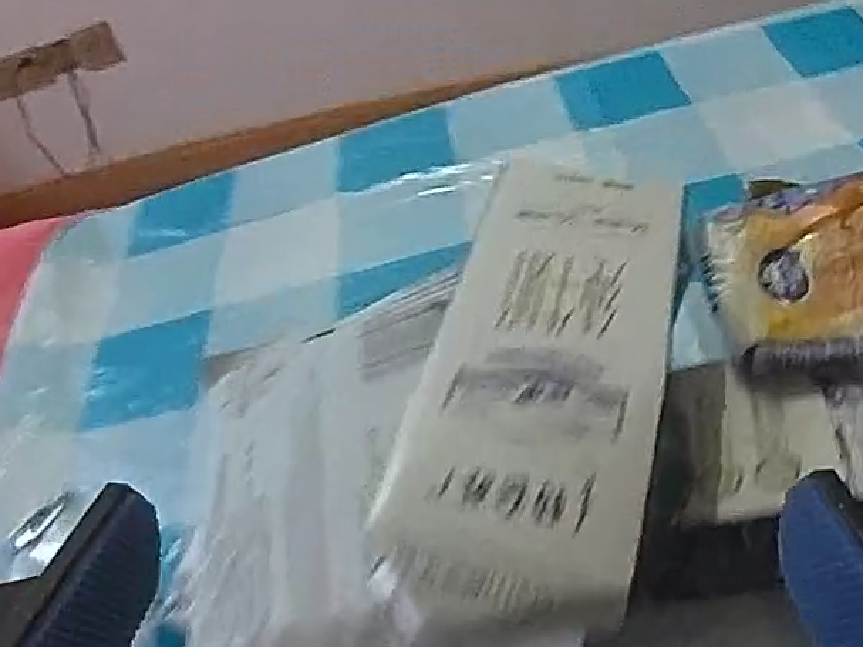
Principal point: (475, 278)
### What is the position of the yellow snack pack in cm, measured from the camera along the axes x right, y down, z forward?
(10.4, 0.6, 21.9)

